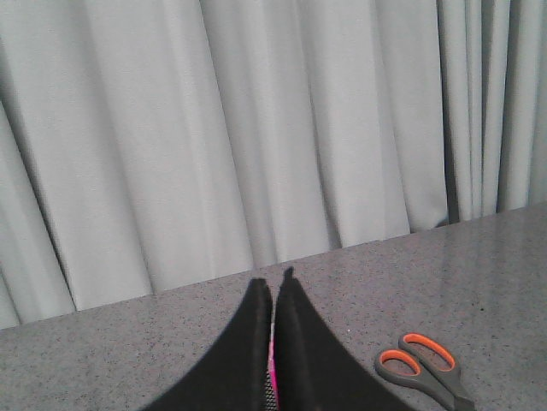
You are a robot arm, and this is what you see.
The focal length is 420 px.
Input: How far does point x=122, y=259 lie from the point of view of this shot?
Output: 60.3 centimeters
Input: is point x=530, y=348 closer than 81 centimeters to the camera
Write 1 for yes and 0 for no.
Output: 1
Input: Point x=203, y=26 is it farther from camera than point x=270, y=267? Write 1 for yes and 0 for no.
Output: 0
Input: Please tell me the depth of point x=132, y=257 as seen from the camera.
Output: 61.0 centimeters
